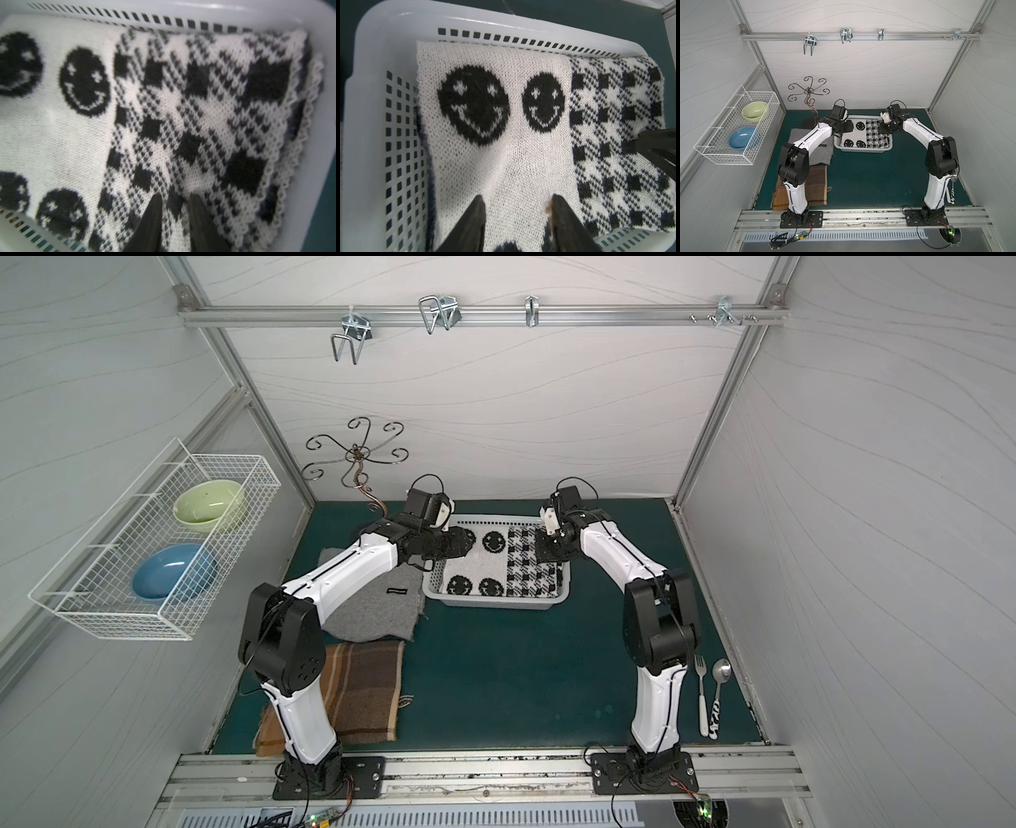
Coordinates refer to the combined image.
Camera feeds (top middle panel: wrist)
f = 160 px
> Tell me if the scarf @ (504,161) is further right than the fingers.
No.
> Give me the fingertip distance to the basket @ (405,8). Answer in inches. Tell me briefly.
The basket @ (405,8) sits 6.2 inches from the gripper's fingertips.
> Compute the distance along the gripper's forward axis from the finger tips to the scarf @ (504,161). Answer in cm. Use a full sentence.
Counting only the direction the gripper points, the scarf @ (504,161) is ahead of the jaw tips by 5.7 centimetres.
